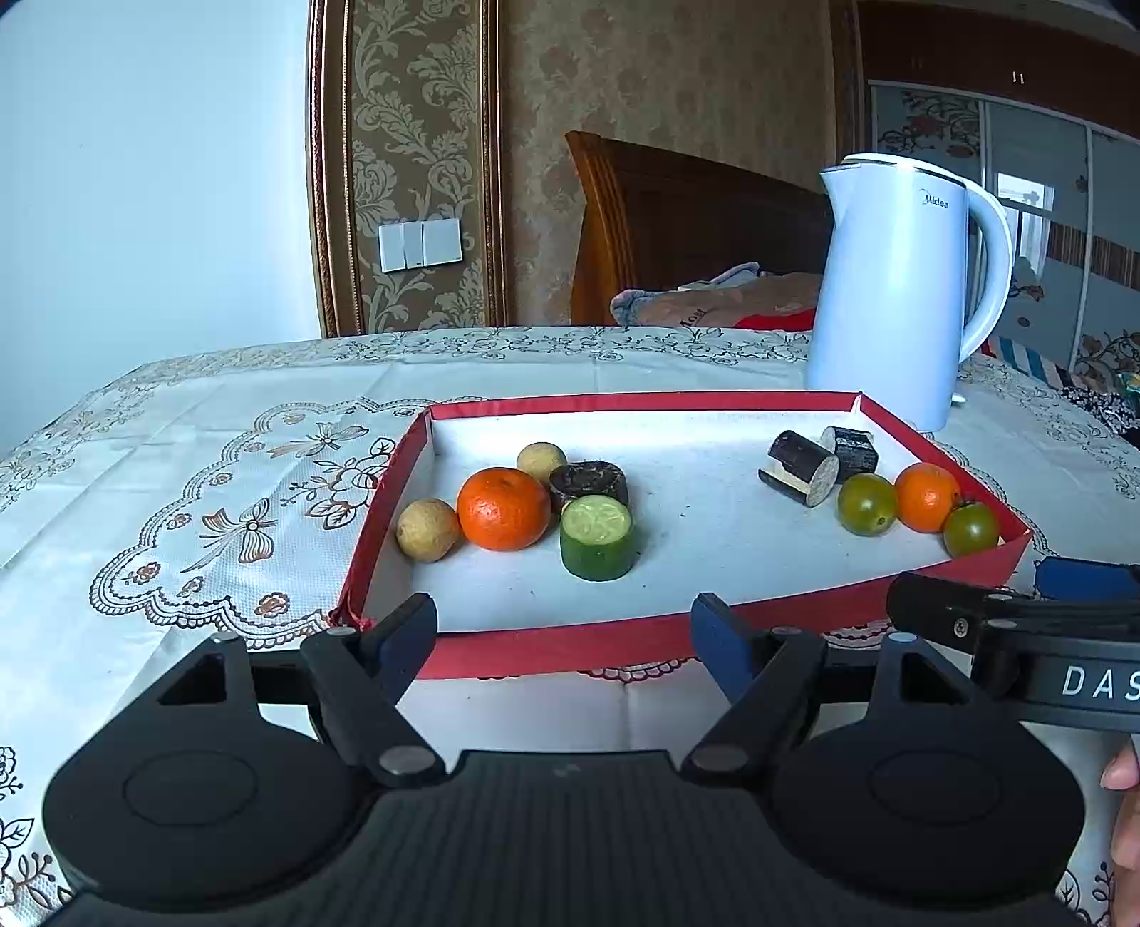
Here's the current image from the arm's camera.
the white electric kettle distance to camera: 373 mm
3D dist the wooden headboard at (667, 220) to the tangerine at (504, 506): 1290 mm
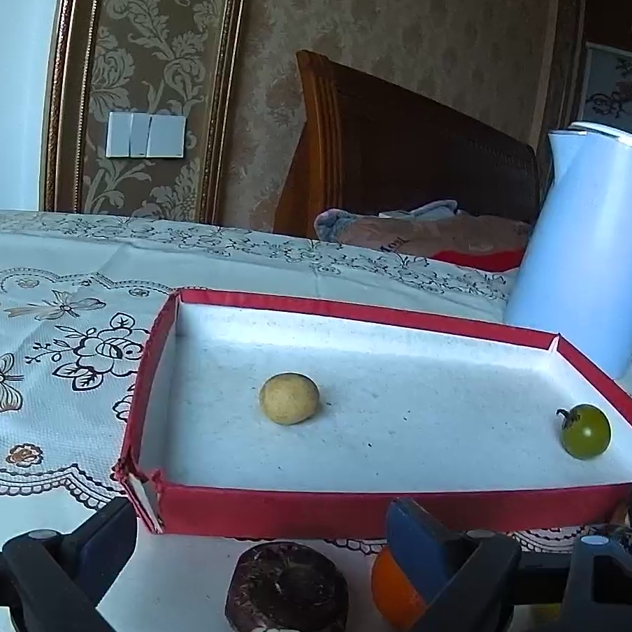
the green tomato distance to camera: 278 mm
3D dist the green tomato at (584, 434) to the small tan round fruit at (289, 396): 186 mm
